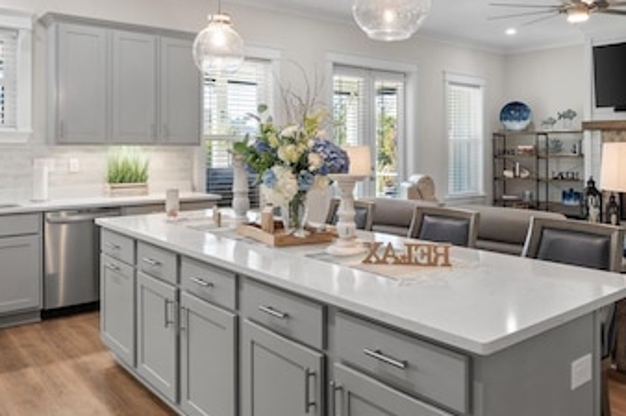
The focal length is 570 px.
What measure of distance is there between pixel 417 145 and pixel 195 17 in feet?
12.1

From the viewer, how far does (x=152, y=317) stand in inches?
121

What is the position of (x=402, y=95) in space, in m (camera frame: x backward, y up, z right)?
(-7.79, 1.59, 1.24)

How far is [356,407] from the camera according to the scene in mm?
1849

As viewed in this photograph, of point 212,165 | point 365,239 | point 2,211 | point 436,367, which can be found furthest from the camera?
point 212,165

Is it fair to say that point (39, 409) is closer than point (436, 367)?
No

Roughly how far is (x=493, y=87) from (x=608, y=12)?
407cm

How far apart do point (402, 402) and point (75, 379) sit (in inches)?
98.4

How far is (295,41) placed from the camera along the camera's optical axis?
643 centimetres

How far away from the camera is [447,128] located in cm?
834

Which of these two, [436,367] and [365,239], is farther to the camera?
[365,239]

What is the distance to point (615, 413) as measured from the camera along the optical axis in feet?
10.2

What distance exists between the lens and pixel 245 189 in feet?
11.7

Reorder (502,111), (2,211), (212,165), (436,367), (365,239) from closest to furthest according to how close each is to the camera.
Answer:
(436,367) < (365,239) < (2,211) < (212,165) < (502,111)

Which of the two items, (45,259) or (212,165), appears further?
(212,165)

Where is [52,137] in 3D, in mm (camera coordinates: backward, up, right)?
(-4700, 603, -2189)

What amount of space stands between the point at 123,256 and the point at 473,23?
18.8ft

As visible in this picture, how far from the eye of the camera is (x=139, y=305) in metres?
3.23

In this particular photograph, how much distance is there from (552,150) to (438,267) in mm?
7317

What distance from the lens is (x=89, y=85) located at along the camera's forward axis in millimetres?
4771

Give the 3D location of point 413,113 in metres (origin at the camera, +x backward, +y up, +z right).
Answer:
(-7.82, 1.33, 1.39)

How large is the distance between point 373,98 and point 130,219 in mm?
4389

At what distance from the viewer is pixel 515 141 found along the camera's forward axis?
9.26 meters
